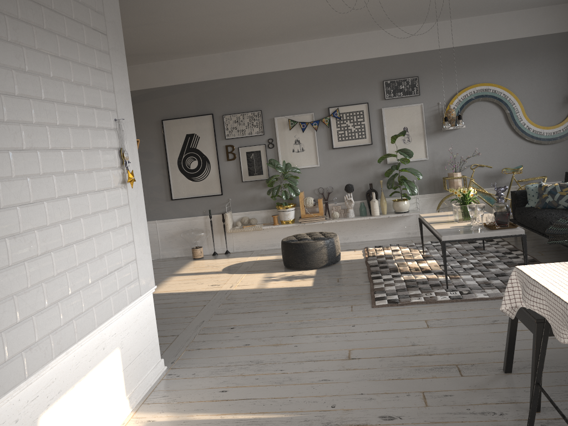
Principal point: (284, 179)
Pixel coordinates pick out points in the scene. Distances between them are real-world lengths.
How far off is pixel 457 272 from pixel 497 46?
140 inches

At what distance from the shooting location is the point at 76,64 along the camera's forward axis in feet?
8.82

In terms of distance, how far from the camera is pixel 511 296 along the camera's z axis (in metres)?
2.23

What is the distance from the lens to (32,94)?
2282 millimetres

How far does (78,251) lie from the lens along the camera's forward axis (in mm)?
2519

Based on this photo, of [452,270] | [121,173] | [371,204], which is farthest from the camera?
[371,204]

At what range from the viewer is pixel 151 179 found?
24.9ft

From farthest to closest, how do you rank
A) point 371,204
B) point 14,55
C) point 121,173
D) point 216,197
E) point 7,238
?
1. point 216,197
2. point 371,204
3. point 121,173
4. point 14,55
5. point 7,238

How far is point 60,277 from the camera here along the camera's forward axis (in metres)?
2.35

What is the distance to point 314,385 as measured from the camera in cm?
296

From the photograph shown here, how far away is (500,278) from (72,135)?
393 centimetres

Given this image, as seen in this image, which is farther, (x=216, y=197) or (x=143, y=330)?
(x=216, y=197)

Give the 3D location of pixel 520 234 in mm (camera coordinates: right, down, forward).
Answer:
(2087, 485, 4340)

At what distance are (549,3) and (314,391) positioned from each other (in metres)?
6.14

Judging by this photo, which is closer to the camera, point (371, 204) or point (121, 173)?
point (121, 173)

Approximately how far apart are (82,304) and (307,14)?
4357 millimetres

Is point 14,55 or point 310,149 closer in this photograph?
point 14,55

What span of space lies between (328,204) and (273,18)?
2801mm

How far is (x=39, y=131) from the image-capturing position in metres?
2.30

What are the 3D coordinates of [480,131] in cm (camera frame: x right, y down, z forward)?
(276, -68, 691)

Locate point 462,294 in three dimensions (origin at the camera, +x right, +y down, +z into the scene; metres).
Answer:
(1.55, 1.00, 4.26)

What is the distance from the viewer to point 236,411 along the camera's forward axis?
2.76 meters

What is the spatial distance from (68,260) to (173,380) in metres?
1.29
